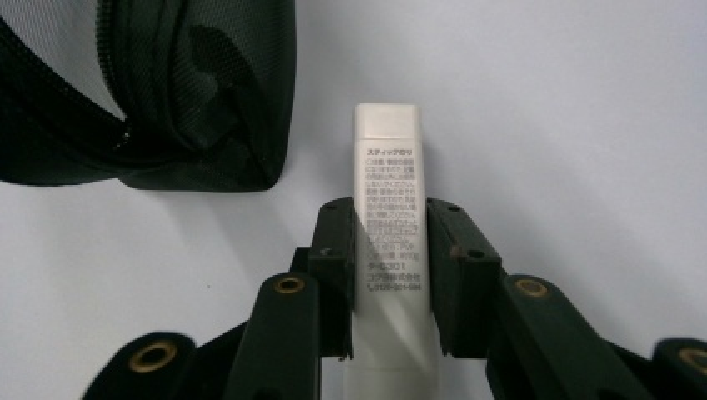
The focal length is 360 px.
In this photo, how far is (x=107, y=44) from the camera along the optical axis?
0.065 m

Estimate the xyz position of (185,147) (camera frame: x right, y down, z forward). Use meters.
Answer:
(-0.040, -0.013, 0.087)

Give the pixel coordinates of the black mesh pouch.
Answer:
(169, 92)

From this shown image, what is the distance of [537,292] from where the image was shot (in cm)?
6.4

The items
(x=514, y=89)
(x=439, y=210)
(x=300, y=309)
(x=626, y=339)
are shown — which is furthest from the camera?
(x=514, y=89)

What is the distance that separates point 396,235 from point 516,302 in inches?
1.17

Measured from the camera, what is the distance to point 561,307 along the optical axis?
6.0 centimetres

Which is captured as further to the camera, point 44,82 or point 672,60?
point 672,60

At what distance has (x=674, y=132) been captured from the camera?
0.401ft

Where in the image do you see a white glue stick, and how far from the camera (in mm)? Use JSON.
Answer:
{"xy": [387, 207], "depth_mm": 85}

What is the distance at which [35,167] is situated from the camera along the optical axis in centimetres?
6.2

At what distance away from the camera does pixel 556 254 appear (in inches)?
4.47

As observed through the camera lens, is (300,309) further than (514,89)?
No

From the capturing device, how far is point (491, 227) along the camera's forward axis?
0.116 metres

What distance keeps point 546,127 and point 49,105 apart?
0.134 m

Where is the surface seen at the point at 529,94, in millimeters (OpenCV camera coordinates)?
(62, -37, 128)

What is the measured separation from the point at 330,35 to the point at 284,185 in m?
0.061

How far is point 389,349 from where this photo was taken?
7.7 cm

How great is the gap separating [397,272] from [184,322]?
0.241 feet
